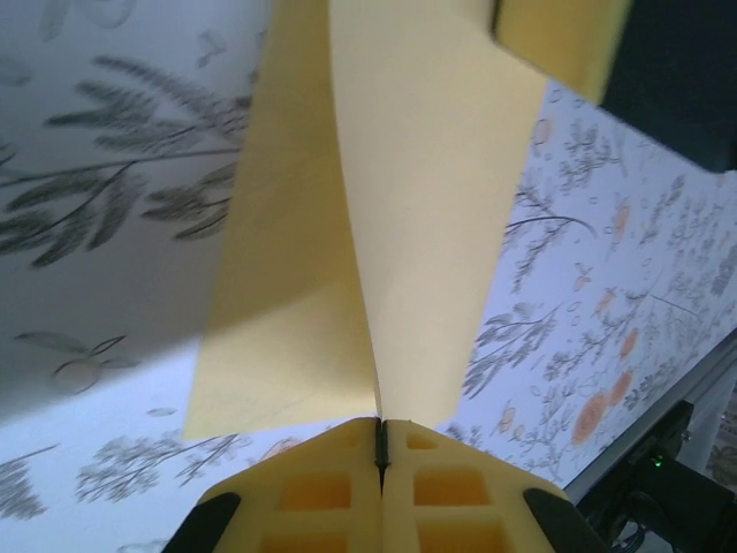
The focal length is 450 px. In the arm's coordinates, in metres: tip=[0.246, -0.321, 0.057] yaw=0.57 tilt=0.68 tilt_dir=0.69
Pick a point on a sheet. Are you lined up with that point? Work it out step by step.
Sheet: at (392, 207)
Spot straight below the gripper: (284, 358)
Error right in the image ~ 0.038 m
Error up in the image ~ 0.036 m
Image right, in the arm's axes = (cos(yaw), sin(yaw)) = (cos(0.57), sin(0.57)) = (0.842, 0.540)
Image up, in the arm's axes = (-sin(yaw), cos(yaw)) = (-0.540, 0.842)
Move = error right * image right + error up * image up = 0.038 * (0.842, 0.540) + 0.036 * (-0.540, 0.842) = (0.013, 0.051) m
Goal = tip + move = (0.246, -0.321) + (0.013, 0.051) = (0.259, -0.270) m
Distance to move = sqrt(0.013**2 + 0.051**2) = 0.053 m
Lined up (within 0.02 m)? 0.053 >= 0.02, so no
